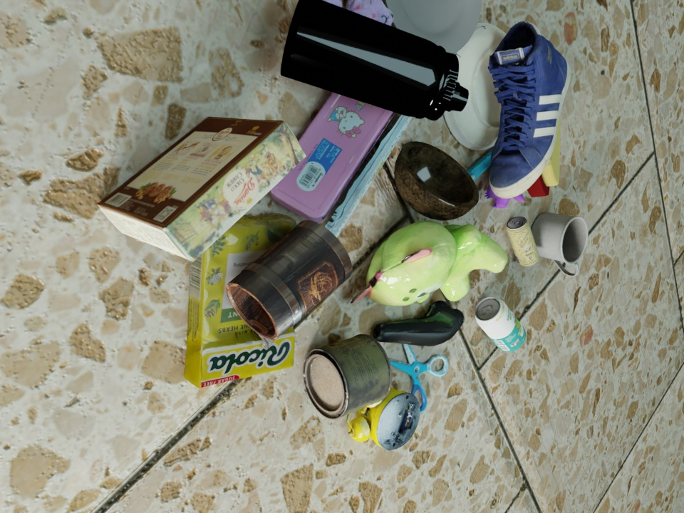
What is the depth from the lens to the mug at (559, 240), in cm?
114.0
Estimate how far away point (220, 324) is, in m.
0.695
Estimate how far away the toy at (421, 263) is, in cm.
87.8
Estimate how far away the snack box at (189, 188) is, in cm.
60.3
